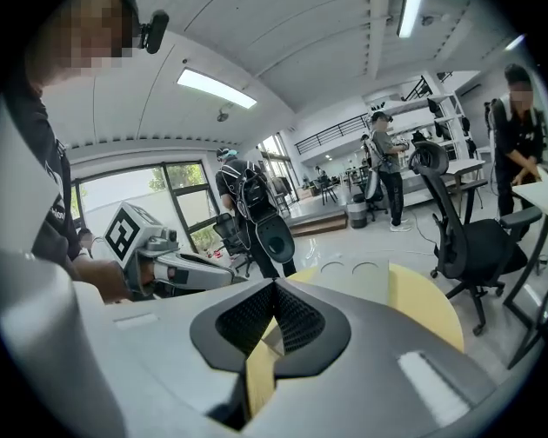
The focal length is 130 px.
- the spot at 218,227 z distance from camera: 96.6 inches
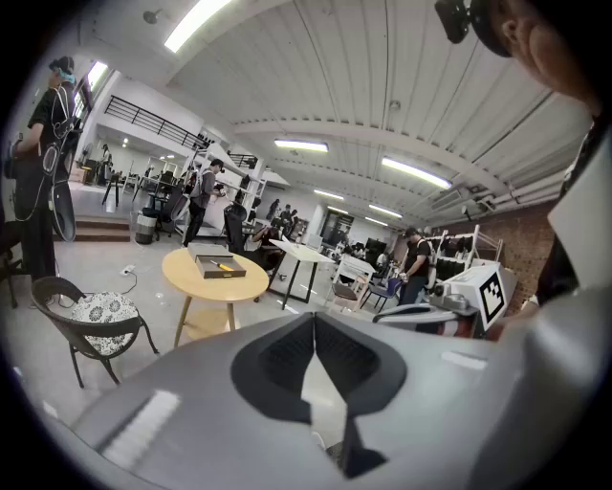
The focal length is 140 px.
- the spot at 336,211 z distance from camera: 202.3 inches
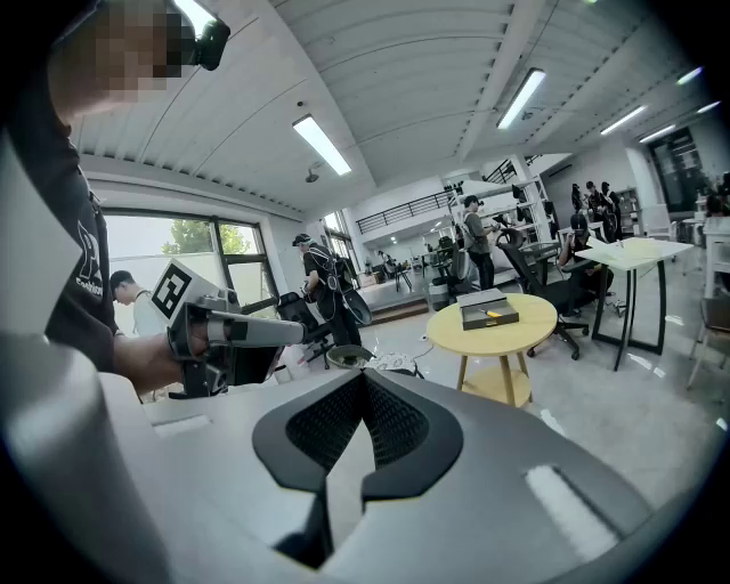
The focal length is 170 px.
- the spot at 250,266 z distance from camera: 105.0 inches
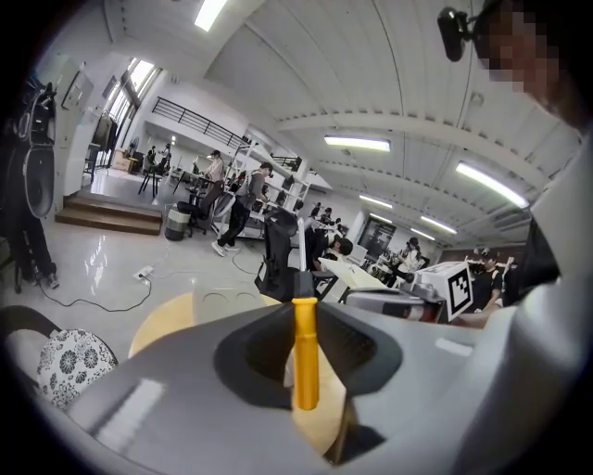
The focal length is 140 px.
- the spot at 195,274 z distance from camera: 54.3 inches
